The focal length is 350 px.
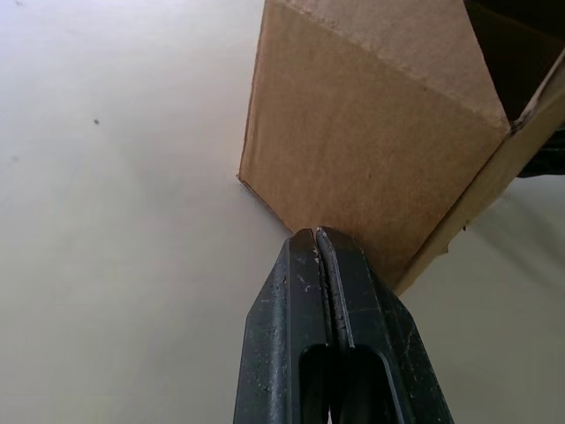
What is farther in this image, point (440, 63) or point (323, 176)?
point (323, 176)

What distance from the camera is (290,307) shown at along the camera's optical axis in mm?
63

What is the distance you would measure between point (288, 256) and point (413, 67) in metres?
0.047

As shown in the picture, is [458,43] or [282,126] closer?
[458,43]

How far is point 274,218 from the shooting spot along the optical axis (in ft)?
0.452

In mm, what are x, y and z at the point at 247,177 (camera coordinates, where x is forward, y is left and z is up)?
(133, 14, 12)

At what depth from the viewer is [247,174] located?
0.430ft

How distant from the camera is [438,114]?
0.070 metres

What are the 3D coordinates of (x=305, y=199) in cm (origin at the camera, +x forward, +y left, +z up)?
(10.7, -0.7, 0.3)

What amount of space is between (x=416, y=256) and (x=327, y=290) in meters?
0.029

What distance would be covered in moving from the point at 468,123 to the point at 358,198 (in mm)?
31

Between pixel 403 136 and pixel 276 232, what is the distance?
0.070m

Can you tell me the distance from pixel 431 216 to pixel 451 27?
0.040 metres

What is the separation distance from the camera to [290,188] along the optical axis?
0.111 m

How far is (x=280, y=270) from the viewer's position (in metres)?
0.075

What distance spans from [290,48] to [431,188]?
0.048 m

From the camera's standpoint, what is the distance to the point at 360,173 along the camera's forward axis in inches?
3.39

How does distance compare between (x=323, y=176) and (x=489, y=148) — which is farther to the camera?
(x=323, y=176)

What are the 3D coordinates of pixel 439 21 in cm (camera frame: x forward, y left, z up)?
(7.3, -3.3, 4.0)

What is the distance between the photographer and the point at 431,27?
0.073 meters

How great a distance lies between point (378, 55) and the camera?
0.240 feet
